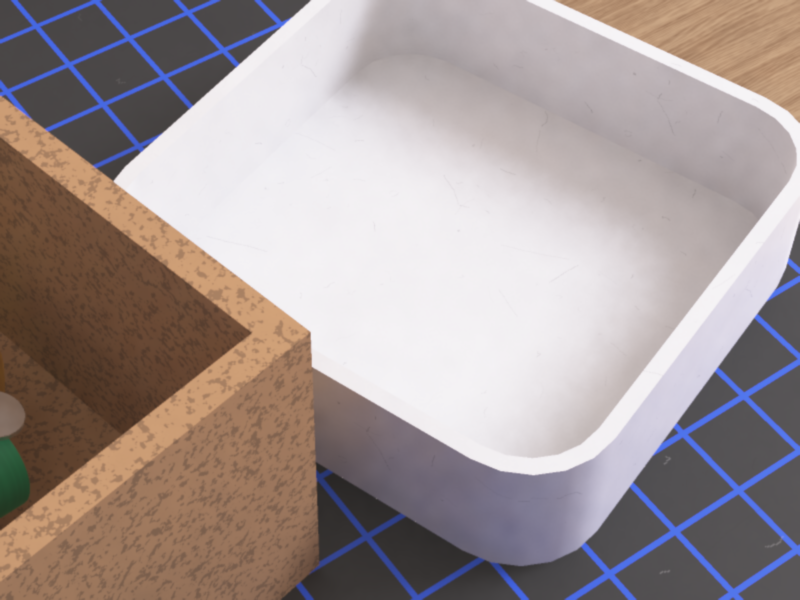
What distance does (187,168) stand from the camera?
2.041 feet

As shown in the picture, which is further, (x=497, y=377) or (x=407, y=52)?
(x=407, y=52)

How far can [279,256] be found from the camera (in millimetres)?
638

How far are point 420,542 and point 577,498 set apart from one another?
58mm

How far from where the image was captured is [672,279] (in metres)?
0.635

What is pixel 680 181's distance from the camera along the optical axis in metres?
0.666

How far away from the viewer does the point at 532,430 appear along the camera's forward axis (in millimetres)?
591

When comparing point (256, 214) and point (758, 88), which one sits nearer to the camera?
point (256, 214)

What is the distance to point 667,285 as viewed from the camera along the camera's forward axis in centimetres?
63.3

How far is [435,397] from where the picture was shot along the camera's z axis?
59.9 cm

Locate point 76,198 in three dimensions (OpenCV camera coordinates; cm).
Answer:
(-9.2, -2.9, 49.8)

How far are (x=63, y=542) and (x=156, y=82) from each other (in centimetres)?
30.8

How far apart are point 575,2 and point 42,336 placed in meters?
1.225

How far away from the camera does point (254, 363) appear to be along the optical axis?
46.0cm

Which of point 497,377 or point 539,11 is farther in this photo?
point 539,11

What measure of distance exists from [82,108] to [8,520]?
19.3 centimetres

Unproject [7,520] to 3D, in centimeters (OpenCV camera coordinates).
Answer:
(-12.7, 7.1, 56.5)
